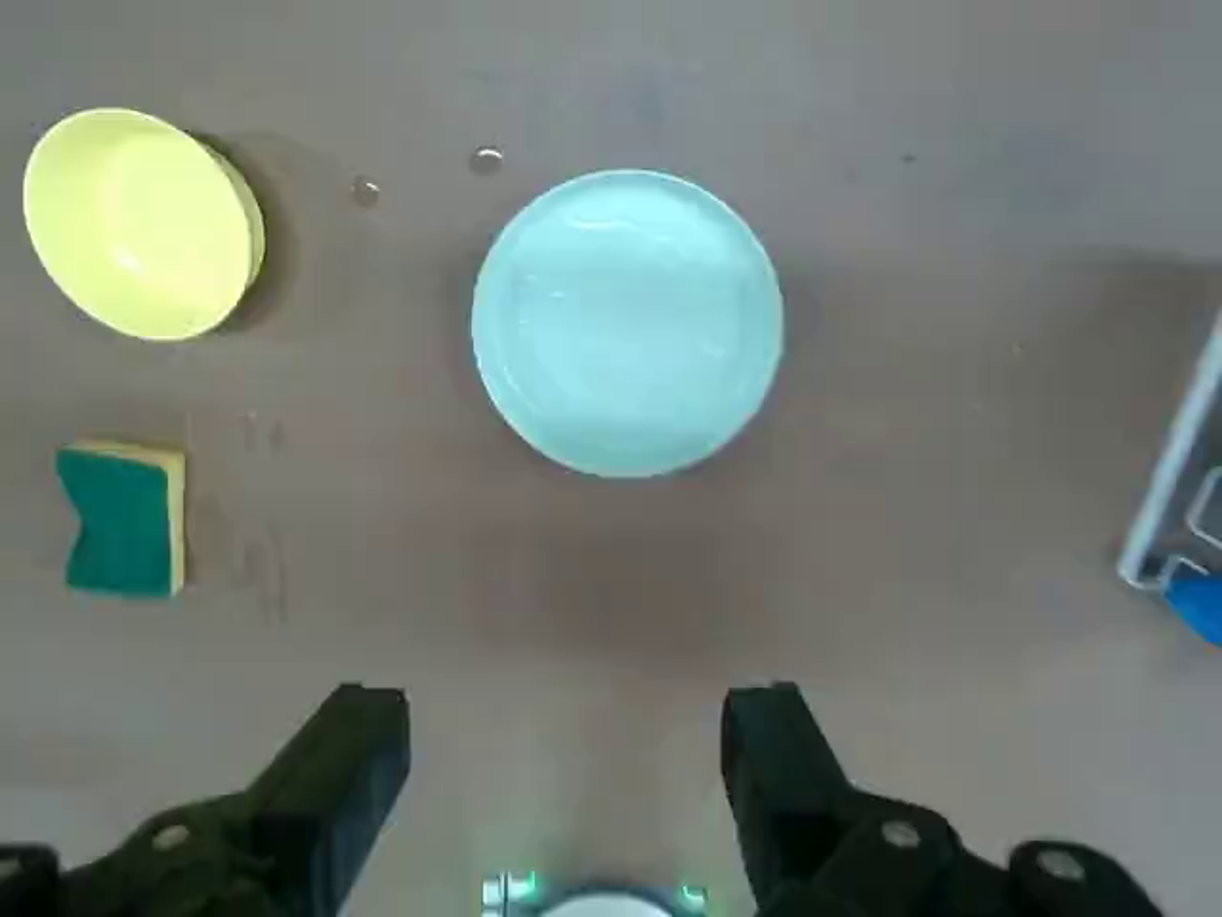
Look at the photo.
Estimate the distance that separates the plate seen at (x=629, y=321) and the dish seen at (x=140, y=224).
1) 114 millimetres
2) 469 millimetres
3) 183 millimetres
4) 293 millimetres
4
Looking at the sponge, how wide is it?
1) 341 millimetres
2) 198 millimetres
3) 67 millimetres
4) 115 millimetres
3
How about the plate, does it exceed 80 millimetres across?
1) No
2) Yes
2
